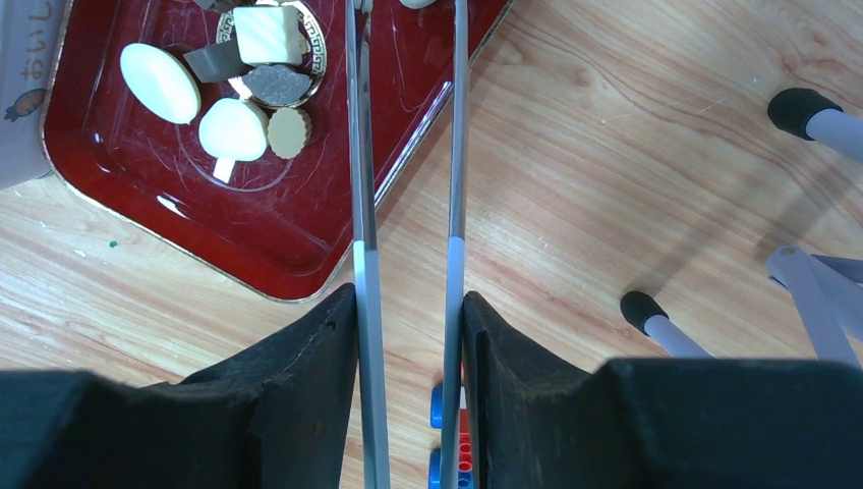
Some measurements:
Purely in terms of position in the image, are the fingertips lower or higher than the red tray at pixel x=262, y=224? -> Lower
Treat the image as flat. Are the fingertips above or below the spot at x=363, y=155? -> Below
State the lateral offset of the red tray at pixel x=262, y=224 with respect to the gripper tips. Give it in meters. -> Left 0.092 meters
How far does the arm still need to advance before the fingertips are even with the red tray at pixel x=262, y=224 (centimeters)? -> 9.0 centimeters
